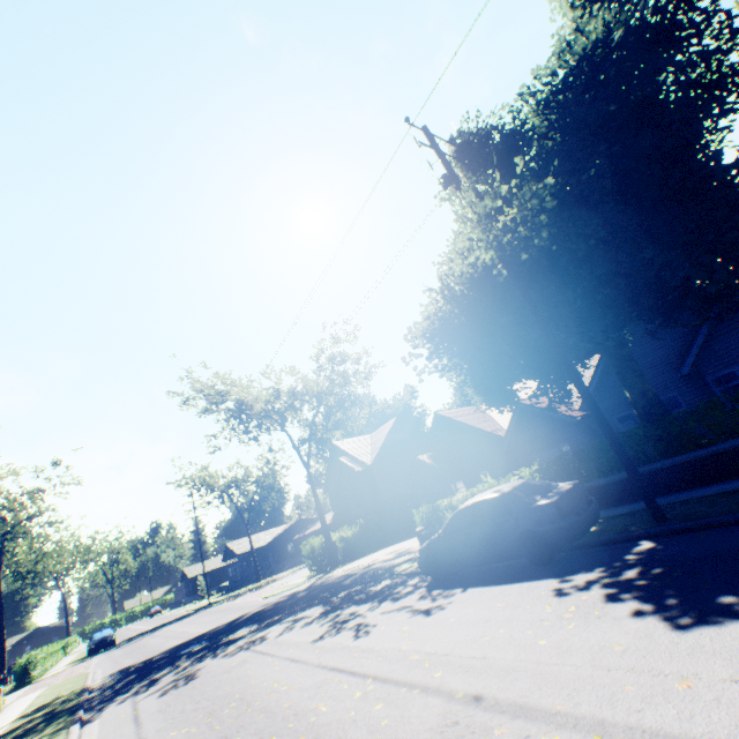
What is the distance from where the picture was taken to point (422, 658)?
5.32 meters

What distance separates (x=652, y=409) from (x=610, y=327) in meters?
4.28

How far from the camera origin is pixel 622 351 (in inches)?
496

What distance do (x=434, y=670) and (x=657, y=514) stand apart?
5.42 m

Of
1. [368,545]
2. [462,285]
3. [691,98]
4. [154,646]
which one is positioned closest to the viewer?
[691,98]

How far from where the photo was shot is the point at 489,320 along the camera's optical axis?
11.7 metres

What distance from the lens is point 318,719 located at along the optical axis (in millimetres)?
4641

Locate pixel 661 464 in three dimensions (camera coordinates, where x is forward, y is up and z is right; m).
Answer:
(9.53, -2.46, 7.52)

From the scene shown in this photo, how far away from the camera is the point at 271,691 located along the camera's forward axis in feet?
20.7

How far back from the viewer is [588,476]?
1198 centimetres

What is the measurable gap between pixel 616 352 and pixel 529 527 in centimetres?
794

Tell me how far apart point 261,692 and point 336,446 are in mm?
34470

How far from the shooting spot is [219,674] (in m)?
8.77

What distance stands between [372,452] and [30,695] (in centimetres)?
2755

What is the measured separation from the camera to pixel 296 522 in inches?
2426

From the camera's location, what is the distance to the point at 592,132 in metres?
8.41

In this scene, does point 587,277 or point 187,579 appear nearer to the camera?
point 587,277

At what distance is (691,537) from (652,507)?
1.14 metres

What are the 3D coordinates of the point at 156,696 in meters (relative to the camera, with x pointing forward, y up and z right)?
(9.02, -7.99, -5.20)

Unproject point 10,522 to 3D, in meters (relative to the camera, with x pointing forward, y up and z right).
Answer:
(39.59, -16.39, -38.42)

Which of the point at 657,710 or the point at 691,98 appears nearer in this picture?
the point at 657,710

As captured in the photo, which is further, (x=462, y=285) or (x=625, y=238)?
(x=462, y=285)

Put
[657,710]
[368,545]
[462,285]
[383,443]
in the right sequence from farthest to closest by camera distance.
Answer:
[383,443] → [368,545] → [462,285] → [657,710]
